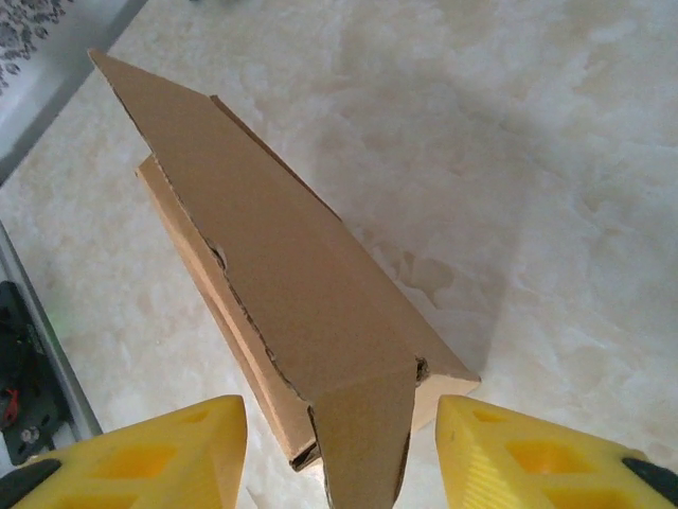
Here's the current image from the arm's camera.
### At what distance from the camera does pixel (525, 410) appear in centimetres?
23.5 cm.

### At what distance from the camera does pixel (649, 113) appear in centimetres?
25.2 cm.

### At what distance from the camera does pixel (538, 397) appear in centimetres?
23.4 cm.

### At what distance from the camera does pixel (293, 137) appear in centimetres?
36.1 cm.

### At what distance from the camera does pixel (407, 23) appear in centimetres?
34.6 cm.

